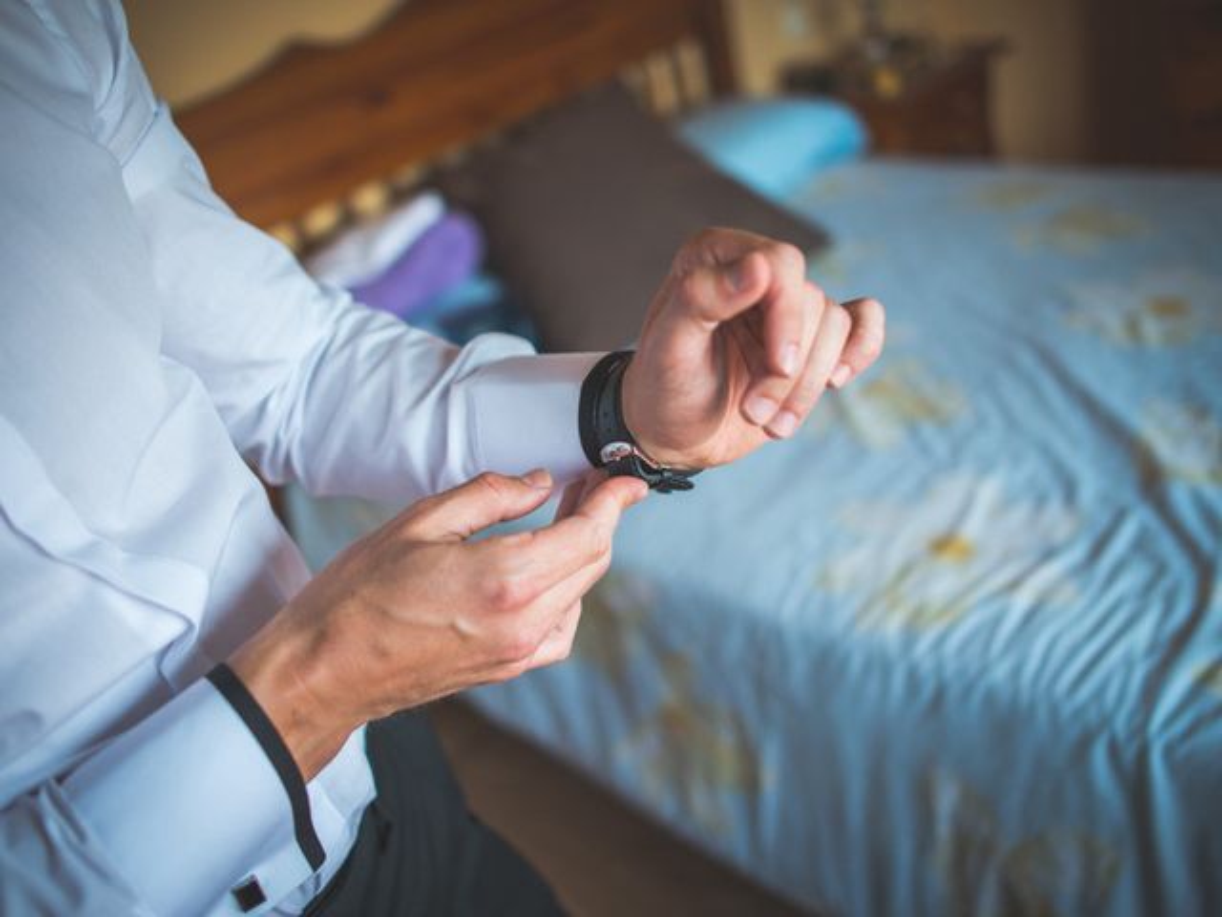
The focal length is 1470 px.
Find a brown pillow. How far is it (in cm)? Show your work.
Location: (598, 216)
Endpoints: (457, 205), (816, 228)
Size in the image = sqrt((816 - 457)^2 + (228 - 205)^2) = 360 px
True size: about 45.5 cm
Depth = focal length * true size / size in the image = 1470 * 45.5 / 360 = 185.8 cm
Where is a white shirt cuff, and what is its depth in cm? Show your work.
Location: (531, 413)
Endpoints: (520, 472), (541, 356)
Size in the image = sqrt((541 - 520)^2 + (472 - 356)^2) = 118 px
True size: about 7.2 cm
Depth = focal length * true size / size in the image = 1470 * 7.2 / 118 = 89.7 cm
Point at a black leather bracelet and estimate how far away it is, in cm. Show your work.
Location: (615, 432)
Endpoints: (587, 375), (659, 491)
Size in the image = sqrt((659 - 587)^2 + (491 - 375)^2) = 137 px
True size: about 8.1 cm
Depth = focal length * true size / size in the image = 1470 * 8.1 / 137 = 86.9 cm
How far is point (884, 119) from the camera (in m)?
2.44
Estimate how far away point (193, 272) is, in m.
0.89
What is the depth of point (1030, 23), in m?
2.73
